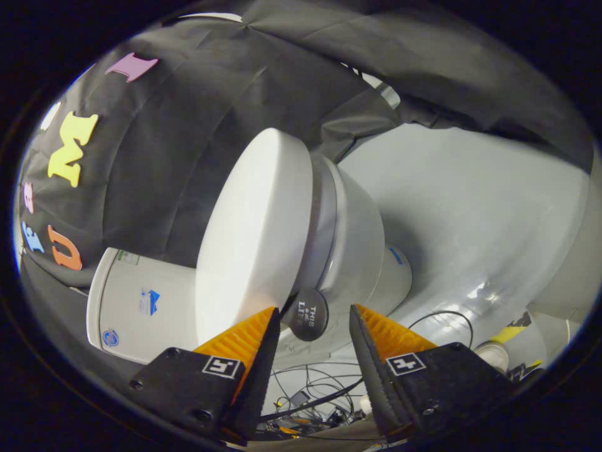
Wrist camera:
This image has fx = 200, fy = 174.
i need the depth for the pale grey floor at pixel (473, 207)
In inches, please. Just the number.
10.3
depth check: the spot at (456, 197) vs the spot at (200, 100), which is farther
spot at (200, 100)
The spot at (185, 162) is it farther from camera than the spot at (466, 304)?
yes
